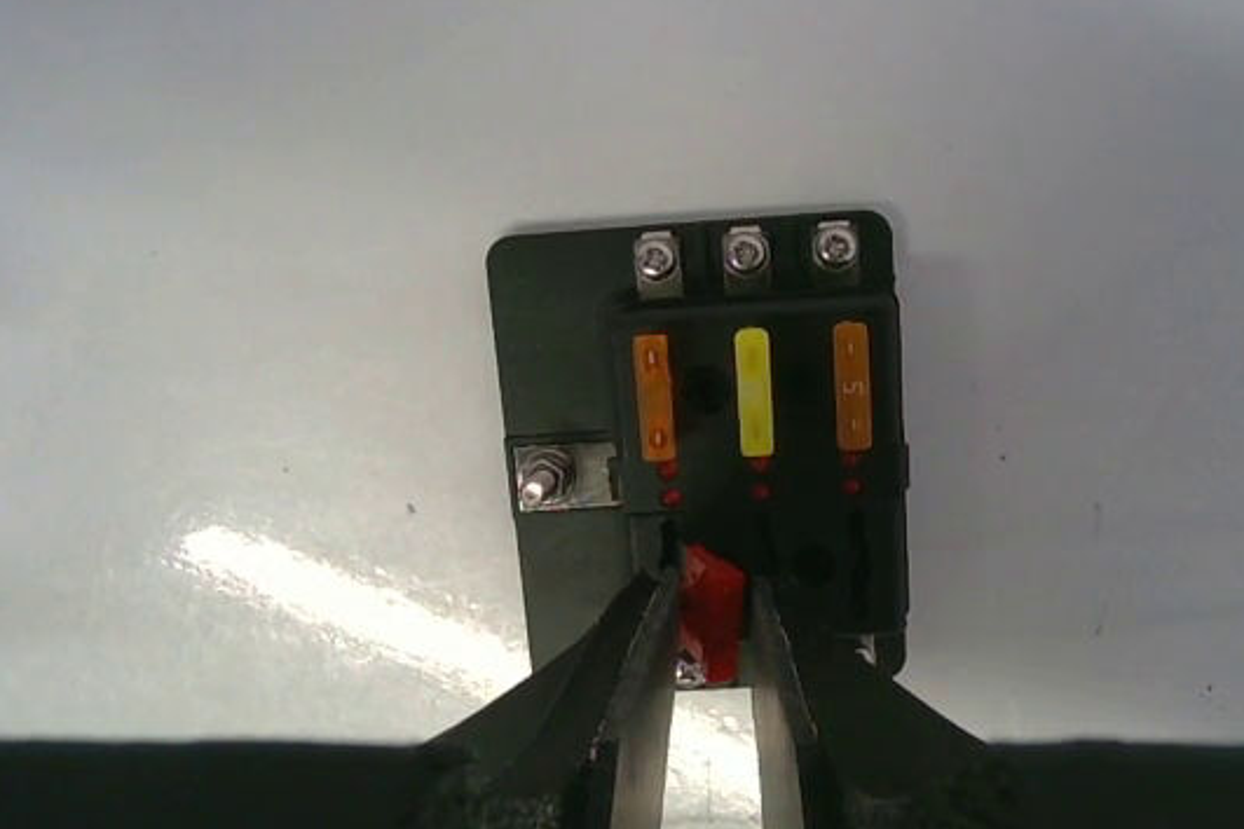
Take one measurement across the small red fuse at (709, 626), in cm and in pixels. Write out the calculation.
Real span: about 2.0 cm
Opposite edges: (705, 680), (716, 556)
Apparent span = sqrt((716 - 705)^2 + (680 - 556)^2) = 124 px
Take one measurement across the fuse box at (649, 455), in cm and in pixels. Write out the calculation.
Real span: about 7.1 cm
Opposite edges: (505, 465), (905, 438)
Apparent span = sqrt((905 - 505)^2 + (465 - 438)^2) = 401 px
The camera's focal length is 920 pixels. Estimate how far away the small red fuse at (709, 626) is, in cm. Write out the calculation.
Depth = focal length * real span / apparent span = 920 * 2.0 / 124 = 14.8 cm
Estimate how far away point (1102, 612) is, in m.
0.173
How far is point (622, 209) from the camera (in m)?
0.162
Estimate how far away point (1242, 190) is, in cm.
15.8
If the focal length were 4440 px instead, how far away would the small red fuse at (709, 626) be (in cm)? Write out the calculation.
Depth = focal length * real span / apparent span = 4440 * 2.0 / 124 = 71.6 cm
